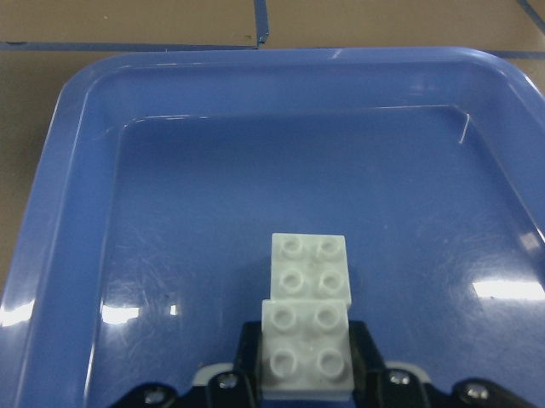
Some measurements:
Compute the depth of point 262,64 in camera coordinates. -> 229 millimeters
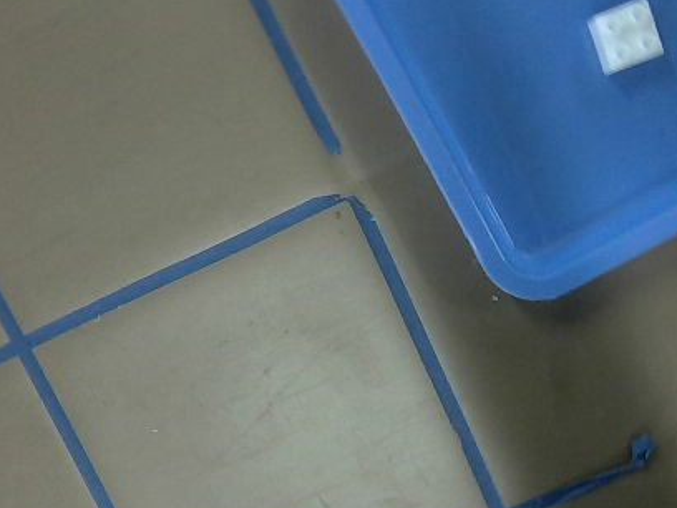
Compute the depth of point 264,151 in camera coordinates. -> 497 millimeters
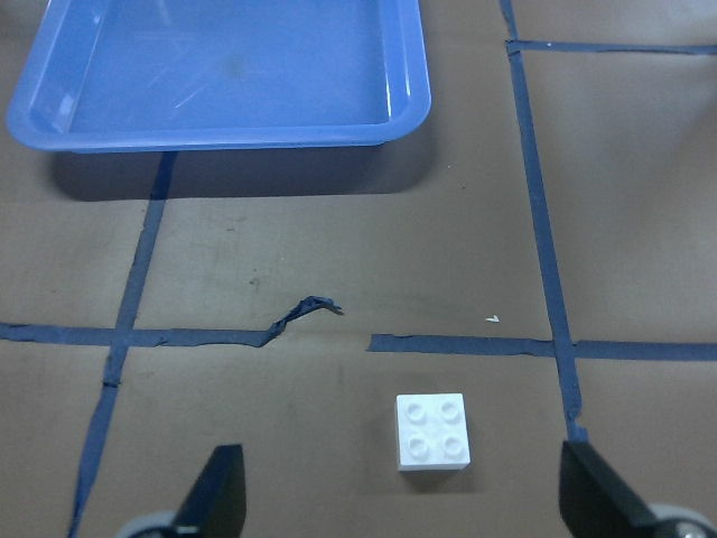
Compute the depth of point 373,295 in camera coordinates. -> 294 millimeters
